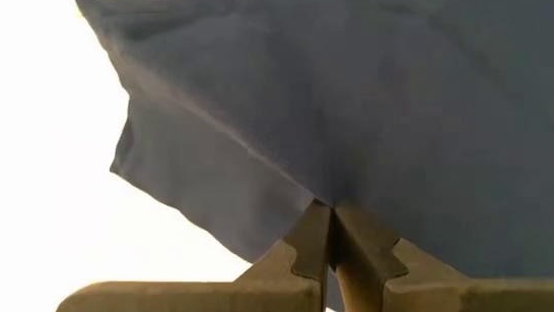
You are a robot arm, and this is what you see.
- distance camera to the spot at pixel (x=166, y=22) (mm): 159
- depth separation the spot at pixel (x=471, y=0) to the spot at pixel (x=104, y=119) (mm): 71
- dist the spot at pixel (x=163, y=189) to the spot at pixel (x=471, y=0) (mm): 179
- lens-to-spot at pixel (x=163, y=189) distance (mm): 189
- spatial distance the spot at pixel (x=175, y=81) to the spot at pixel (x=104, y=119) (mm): 84
